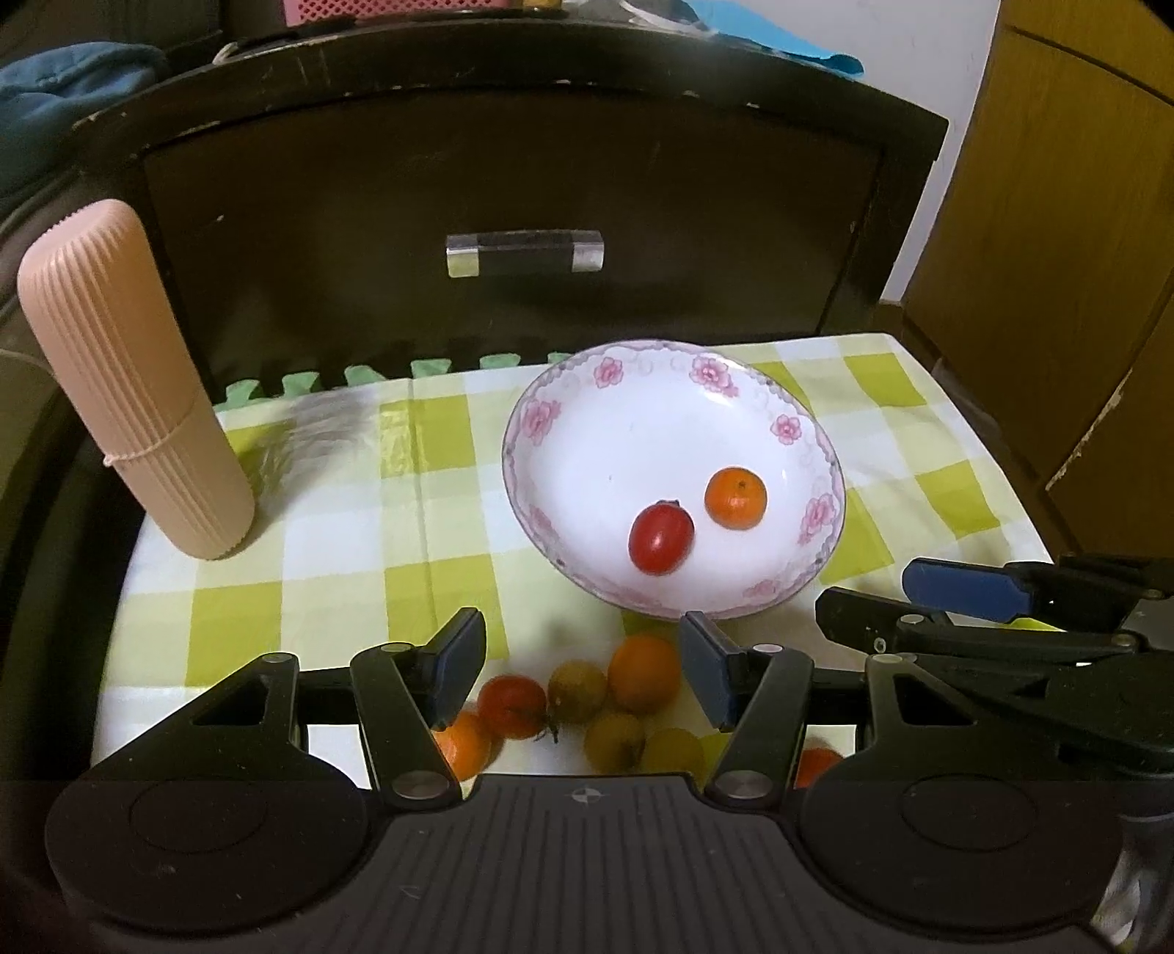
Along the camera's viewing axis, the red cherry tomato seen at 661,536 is 24.8 cm out.
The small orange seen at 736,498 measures 3.2 cm across.
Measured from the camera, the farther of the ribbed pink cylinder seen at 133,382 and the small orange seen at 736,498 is the small orange.
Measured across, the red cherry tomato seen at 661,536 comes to 3.5 cm.
